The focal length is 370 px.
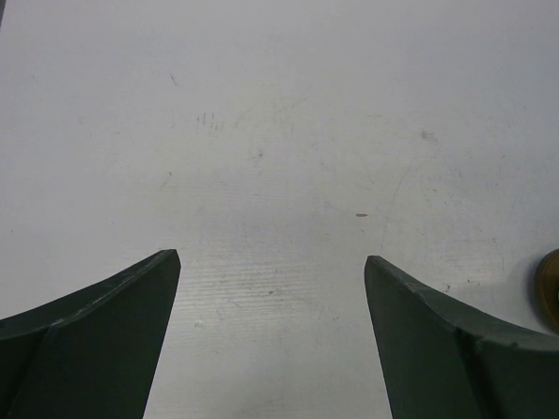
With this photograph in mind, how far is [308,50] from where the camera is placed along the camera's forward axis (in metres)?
0.45

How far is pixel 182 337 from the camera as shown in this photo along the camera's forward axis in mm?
331

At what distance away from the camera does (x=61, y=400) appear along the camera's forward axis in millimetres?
73

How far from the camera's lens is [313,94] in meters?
0.43

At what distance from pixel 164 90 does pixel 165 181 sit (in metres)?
0.11

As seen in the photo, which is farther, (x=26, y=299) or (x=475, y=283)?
(x=475, y=283)

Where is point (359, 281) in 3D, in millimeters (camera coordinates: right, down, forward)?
(79, 71, 362)

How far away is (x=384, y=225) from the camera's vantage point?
1.258 ft

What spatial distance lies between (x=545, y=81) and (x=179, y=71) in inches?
17.87

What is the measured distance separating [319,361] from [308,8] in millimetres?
415

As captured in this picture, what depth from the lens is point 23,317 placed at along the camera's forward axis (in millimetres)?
81

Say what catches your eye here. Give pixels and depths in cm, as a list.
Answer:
- table (285, 131): 40.9 cm

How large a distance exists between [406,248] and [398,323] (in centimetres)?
29.0

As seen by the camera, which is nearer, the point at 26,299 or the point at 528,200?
the point at 26,299

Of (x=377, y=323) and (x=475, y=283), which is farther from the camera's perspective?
(x=475, y=283)

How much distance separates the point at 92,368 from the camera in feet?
0.28

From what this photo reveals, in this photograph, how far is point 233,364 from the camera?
12.90 inches

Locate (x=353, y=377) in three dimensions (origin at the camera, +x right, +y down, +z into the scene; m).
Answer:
(0.068, 0.154, 0.332)
